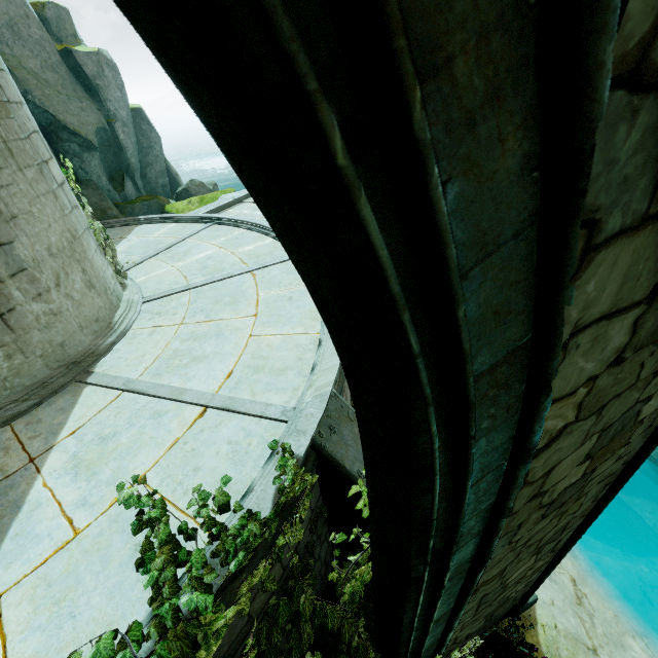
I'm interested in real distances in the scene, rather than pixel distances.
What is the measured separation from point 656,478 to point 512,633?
9.19 m

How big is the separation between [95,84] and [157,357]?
42.2 ft

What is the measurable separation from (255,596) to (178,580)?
2.94 feet

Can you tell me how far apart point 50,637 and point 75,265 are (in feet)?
16.3

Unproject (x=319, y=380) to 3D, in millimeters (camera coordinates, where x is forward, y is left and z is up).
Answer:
(4441, 132, -701)

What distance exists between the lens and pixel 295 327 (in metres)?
5.82

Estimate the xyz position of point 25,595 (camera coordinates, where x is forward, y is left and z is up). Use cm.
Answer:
(291, 269, -236)

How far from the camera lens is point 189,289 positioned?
7363 millimetres

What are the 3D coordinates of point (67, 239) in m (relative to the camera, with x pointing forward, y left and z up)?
(5.41, 4.31, 1.48)

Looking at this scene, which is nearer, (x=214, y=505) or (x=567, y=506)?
(x=567, y=506)

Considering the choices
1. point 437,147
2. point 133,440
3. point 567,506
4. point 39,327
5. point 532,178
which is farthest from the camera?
point 39,327

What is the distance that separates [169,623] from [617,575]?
8895 mm

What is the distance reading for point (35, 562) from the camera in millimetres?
3123

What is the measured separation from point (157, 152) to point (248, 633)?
60.2ft

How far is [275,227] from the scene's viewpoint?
97 cm

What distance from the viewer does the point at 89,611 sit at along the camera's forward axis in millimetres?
2779

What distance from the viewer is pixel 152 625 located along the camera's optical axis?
7.83ft

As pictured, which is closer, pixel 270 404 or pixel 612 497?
pixel 612 497

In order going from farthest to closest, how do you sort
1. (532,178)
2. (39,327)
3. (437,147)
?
(39,327) > (532,178) > (437,147)

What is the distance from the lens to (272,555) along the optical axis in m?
3.22

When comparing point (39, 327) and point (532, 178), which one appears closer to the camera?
point (532, 178)

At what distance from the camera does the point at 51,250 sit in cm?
508

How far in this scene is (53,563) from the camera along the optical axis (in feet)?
10.2
